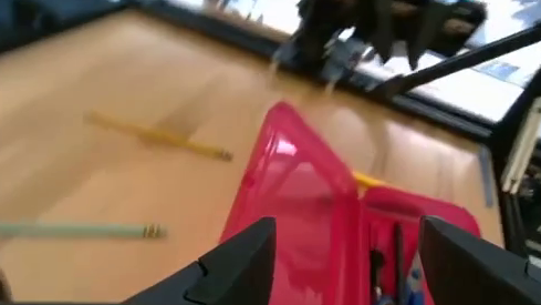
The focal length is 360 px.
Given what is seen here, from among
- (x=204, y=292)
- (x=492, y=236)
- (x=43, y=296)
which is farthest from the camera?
(x=492, y=236)

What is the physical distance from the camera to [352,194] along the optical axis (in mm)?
396

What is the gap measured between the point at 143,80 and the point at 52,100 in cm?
12.3

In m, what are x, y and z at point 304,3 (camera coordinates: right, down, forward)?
(0.059, -0.250, 0.612)

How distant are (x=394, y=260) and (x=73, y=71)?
508 mm

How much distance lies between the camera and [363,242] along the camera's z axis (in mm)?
347

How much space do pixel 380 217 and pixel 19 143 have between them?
1.365 ft

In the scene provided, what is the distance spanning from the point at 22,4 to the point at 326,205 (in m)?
0.594

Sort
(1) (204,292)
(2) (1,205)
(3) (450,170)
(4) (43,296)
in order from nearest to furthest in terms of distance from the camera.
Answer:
(1) (204,292)
(4) (43,296)
(2) (1,205)
(3) (450,170)

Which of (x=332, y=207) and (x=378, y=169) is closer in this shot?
(x=332, y=207)

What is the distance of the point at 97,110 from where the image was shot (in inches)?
19.33

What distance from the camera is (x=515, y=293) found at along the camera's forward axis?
2.20 inches

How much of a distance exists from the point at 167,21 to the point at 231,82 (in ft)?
0.770

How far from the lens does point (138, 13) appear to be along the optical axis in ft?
2.435

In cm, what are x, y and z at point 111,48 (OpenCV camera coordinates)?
(-25.8, -16.9, 62.0)

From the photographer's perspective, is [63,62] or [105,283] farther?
[63,62]

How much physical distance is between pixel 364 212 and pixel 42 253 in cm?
30.8

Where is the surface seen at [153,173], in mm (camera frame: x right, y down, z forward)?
(-132, 25, 422)

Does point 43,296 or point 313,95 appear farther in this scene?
point 313,95

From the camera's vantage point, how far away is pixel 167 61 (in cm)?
62.2

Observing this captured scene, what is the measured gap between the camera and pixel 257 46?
701 millimetres

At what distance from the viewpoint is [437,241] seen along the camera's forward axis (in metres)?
0.084

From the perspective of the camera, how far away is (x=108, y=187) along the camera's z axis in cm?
39.5
